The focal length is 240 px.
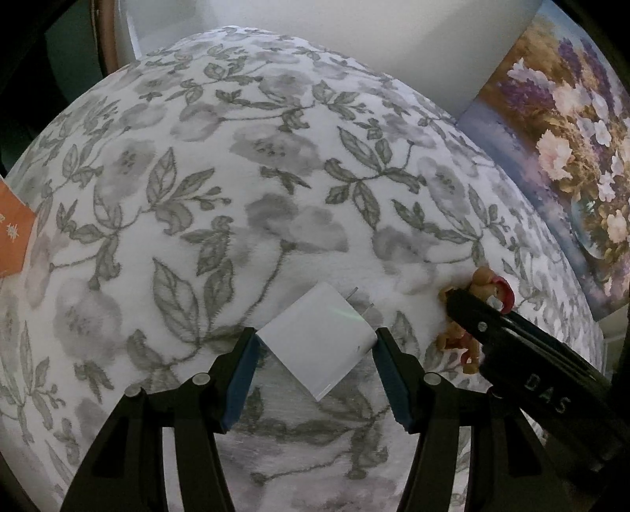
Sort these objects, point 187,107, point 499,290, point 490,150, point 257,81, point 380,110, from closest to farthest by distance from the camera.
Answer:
point 499,290
point 187,107
point 257,81
point 380,110
point 490,150

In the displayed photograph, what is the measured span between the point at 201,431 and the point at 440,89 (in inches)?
18.97

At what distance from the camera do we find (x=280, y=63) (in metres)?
0.23

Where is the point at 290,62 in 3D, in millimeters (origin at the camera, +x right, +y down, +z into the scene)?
(-31, -285, 239)

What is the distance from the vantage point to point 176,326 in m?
0.12

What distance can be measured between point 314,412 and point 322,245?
10.3cm

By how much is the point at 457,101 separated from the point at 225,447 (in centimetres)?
50.9

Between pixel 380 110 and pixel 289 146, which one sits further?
pixel 380 110

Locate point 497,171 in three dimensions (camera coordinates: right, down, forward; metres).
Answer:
(0.277, -0.149, 0.262)

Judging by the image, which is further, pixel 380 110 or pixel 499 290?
pixel 380 110

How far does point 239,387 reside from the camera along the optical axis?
8.0 cm

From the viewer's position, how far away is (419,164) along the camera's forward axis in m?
0.21

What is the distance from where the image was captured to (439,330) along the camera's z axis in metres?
0.16

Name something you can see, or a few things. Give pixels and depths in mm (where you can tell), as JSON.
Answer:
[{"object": "toy dog", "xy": [482, 282], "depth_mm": 147}, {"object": "orange box", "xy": [12, 232]}, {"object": "white square charger", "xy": [315, 347], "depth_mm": 103}, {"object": "flower painting", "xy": [571, 158]}, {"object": "floral cloth", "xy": [236, 177], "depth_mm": 159}]

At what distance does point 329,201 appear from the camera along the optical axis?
0.554ft

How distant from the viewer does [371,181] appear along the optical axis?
186mm

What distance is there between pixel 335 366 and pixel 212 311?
0.246 feet

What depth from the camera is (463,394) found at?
0.07m
